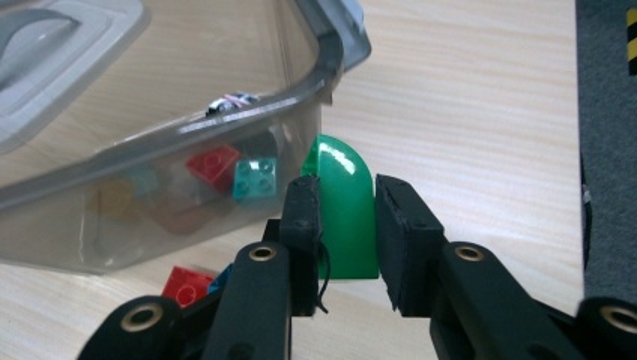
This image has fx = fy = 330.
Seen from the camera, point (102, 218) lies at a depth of 165 millimetres.
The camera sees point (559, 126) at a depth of 263 millimetres.
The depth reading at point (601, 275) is 793 millimetres.
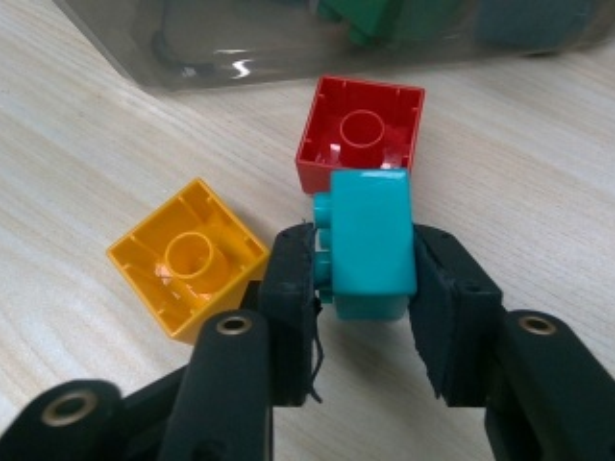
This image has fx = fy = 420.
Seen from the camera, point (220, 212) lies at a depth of 119 millimetres.
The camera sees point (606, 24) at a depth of 137 millimetres.
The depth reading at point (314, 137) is 108 millimetres.
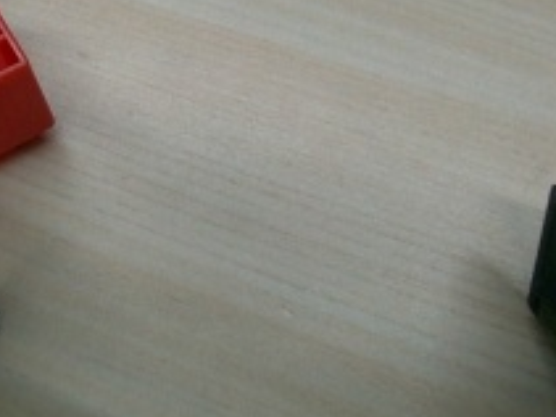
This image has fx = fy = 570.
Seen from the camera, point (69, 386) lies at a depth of 91 millimetres.
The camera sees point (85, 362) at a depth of 92 millimetres.
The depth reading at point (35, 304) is 95 millimetres.
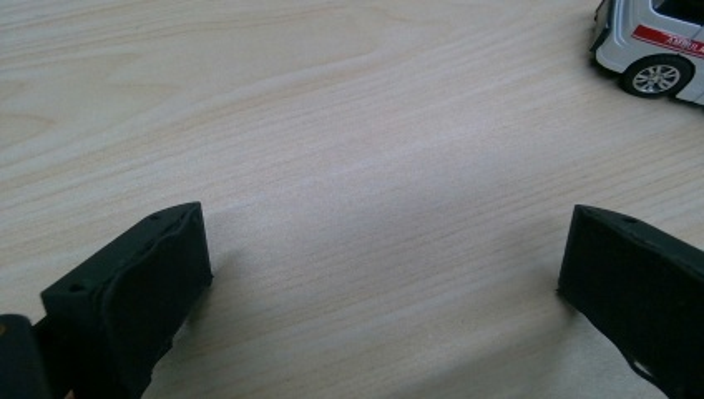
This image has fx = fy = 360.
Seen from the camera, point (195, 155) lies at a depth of 115 millimetres.
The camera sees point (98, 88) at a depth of 128 millimetres.
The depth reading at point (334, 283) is 97 millimetres.
